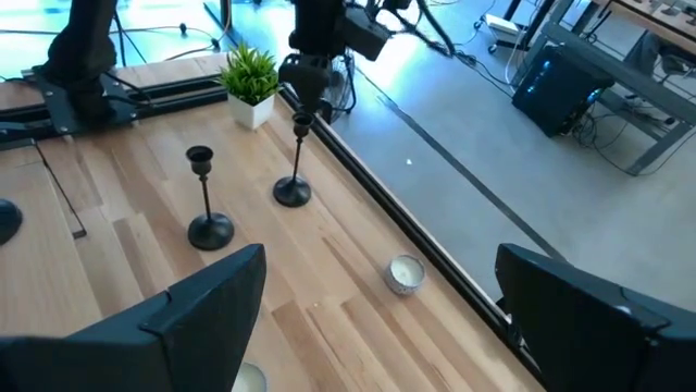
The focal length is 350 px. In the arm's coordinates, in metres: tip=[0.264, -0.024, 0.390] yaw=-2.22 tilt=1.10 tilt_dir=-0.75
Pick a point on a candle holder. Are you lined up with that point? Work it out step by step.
Candle holder: at (11, 213)
Going straight down, the gripper lands: below the image
Offset right in the image ~ -0.315 m
Offset up in the image ~ 0.157 m
Image right, in the arm's axes = (cos(yaw), sin(yaw)) = (cos(-2.22), sin(-2.22)) = (-0.605, -0.797)
Image up, in the arm's axes = (-sin(yaw), cos(yaw)) = (0.797, -0.605)
Move = offset right * image right + offset up * image up = -0.315 * (-0.605, -0.797) + 0.157 * (0.797, -0.605) = (0.316, 0.156) m
Goal = tip + move = (0.264, -0.024) + (0.316, 0.156) = (0.580, 0.132) m
Distance to move = sqrt(0.316**2 + 0.156**2) = 0.352 m
Lined up (within 0.02 m)? 0.352 >= 0.02, so no
